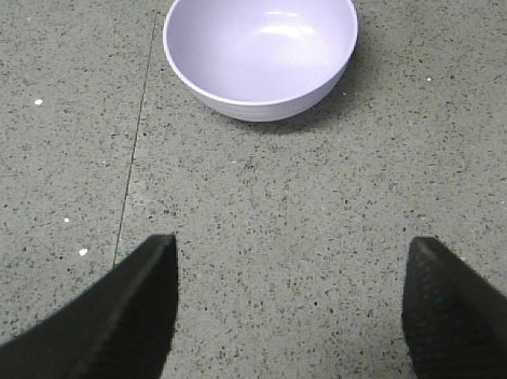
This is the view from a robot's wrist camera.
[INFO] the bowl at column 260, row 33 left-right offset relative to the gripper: 0.024 m to the left
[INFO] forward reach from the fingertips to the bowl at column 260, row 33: 0.319 m
